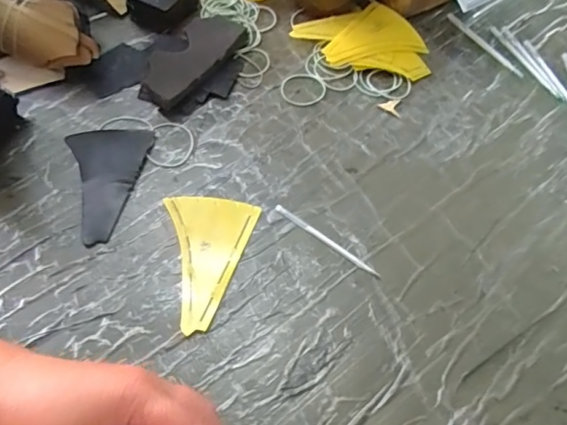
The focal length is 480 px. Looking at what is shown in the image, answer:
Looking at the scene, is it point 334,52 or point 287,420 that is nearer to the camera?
point 287,420

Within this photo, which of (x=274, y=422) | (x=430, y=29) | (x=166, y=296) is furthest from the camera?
(x=430, y=29)

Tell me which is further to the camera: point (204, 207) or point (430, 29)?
point (430, 29)

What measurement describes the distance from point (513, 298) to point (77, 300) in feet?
1.178

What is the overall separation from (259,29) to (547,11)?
1.089 ft

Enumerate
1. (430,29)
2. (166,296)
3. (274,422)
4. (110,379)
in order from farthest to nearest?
(430,29)
(166,296)
(274,422)
(110,379)

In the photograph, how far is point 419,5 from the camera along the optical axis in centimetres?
54.7

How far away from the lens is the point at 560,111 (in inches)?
19.22

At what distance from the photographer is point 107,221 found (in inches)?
16.87

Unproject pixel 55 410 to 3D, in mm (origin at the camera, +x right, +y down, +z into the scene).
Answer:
(-122, 106, 254)

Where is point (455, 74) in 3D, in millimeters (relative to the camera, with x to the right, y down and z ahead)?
(183, -146, 511)

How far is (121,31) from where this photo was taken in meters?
0.545

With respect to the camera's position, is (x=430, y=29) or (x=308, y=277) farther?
(x=430, y=29)

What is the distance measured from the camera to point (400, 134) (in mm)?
480

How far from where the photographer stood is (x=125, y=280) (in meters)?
0.403

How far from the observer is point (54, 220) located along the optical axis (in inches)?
16.92

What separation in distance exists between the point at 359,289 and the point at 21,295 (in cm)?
28.0

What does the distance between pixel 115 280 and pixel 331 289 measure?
0.182 metres

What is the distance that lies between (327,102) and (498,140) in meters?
0.172

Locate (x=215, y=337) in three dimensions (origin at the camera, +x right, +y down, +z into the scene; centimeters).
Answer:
(-5.4, 10.0, 38.1)

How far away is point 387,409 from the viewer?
14.00 inches

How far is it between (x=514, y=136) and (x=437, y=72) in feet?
0.346

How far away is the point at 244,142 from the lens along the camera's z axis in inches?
18.58
